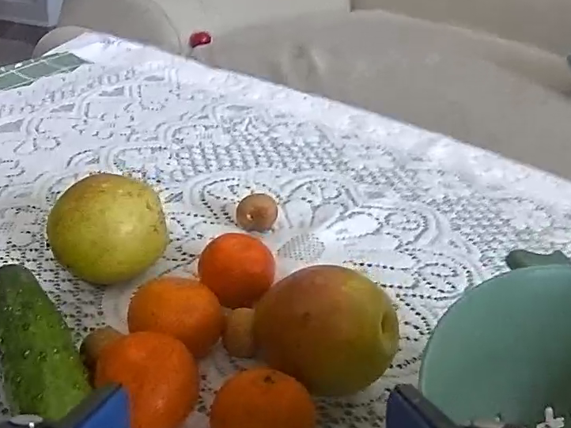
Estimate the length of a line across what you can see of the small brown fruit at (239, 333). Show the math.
Physical size ≈ 2.5 cm
Opposite edges: (239, 308), (239, 357)
Size in the image = 357 − 308 = 49 px
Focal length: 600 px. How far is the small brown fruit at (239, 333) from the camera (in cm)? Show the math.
Depth = focal length × physical size / size in the image = 600 × 2.5 / 49 = 30.6 cm
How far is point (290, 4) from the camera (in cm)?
111.7
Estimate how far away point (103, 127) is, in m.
0.553
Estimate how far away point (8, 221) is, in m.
0.401
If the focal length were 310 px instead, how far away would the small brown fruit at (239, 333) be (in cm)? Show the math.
Depth = focal length × physical size / size in the image = 310 × 2.5 / 49 = 15.8 cm
